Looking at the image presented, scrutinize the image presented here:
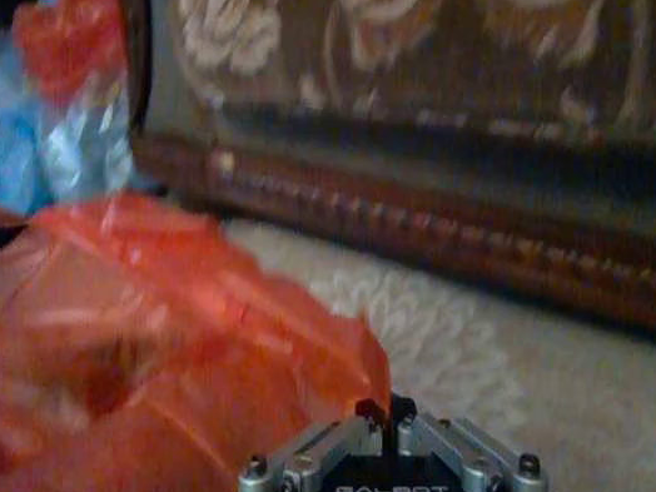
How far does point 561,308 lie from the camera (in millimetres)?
630

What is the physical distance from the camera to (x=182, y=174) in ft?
2.939

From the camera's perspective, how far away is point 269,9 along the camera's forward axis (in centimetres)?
54.1

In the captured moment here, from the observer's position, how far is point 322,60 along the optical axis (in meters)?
0.518

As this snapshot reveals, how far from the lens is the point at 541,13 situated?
37.3 centimetres

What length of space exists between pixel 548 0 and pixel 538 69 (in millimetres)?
45

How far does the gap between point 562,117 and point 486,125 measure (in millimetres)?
75

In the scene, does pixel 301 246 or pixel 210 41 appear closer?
pixel 210 41

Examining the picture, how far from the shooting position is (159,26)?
770mm

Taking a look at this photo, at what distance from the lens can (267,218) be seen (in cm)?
92.1

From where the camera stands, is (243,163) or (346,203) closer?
(346,203)

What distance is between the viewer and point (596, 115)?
366mm

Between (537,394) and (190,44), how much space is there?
2.066 feet

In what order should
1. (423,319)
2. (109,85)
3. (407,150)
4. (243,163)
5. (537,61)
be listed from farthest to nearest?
(109,85) > (243,163) > (423,319) > (407,150) > (537,61)

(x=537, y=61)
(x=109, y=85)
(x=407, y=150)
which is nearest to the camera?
(x=537, y=61)

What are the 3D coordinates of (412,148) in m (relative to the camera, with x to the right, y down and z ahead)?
(0.124, -0.107, 0.594)

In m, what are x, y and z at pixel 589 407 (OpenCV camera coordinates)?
(0.348, 0.161, 0.508)

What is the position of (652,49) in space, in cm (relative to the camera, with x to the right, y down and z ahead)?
(27.7, -12.6, 33.3)

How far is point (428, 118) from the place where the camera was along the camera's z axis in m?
0.468

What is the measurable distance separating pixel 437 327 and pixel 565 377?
19.3cm

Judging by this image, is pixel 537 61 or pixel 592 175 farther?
pixel 592 175

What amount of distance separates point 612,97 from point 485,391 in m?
0.324

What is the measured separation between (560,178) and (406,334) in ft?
0.936
